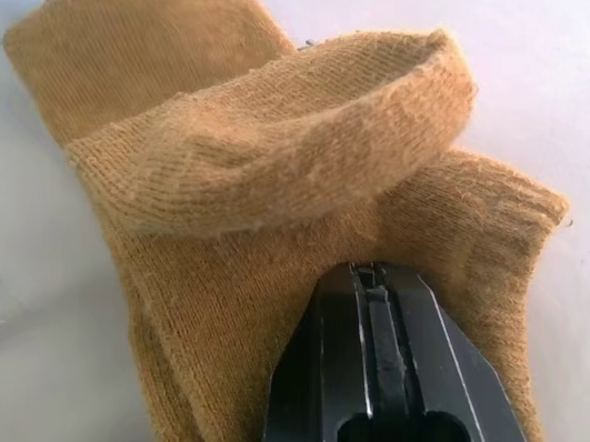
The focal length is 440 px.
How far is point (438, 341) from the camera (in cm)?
6.6
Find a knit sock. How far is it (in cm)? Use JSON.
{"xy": [285, 171], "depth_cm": 6.5}
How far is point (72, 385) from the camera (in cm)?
8.8
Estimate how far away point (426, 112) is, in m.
0.068
